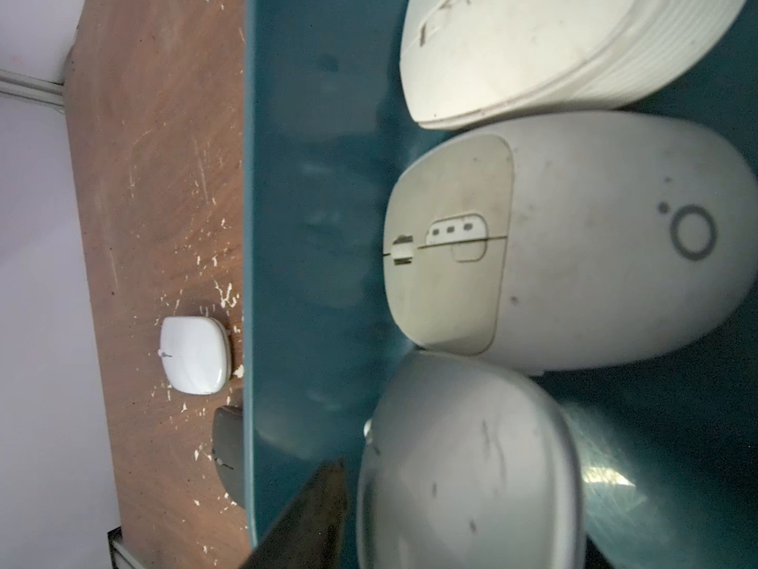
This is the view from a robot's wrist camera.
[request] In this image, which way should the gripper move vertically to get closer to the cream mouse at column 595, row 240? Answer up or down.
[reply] up
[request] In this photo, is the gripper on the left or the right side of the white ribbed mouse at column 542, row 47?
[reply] left
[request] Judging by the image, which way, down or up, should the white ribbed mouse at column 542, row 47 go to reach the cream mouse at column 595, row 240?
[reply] down
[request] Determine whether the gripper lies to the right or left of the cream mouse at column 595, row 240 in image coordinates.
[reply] left
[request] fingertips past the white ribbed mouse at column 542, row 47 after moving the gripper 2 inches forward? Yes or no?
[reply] yes
